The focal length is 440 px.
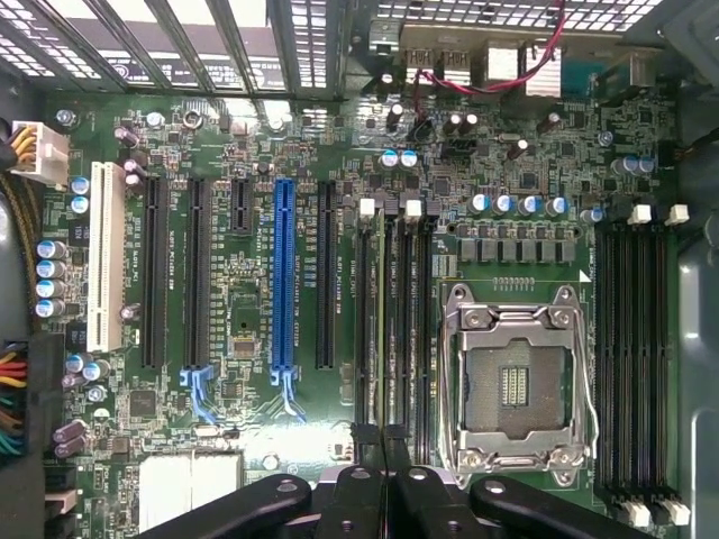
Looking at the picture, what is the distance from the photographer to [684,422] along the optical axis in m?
0.23

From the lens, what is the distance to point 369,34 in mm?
196

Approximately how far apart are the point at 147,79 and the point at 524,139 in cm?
18.7

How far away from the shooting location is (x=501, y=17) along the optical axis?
186 millimetres

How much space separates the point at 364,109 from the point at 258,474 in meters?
0.19

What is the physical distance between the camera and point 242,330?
21.7 cm

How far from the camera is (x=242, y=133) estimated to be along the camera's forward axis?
0.22m

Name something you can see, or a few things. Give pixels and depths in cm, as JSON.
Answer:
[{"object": "empty processor socket", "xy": [511, 387], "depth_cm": 22.4}, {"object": "ram", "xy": [381, 326], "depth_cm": 22.0}, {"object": "motherboard", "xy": [539, 168], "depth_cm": 23.0}]

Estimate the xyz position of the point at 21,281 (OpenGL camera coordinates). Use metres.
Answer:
(-0.157, -0.003, -0.204)

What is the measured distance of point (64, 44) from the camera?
0.569ft

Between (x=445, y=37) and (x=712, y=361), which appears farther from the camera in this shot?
(x=712, y=361)

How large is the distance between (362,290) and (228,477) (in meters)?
0.11

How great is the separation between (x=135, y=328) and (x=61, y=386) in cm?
4.1

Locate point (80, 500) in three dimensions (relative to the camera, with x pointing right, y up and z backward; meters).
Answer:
(-0.133, -0.108, -0.209)

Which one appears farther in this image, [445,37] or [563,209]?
[563,209]

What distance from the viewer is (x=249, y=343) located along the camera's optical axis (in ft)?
0.71

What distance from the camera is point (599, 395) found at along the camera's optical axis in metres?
0.23
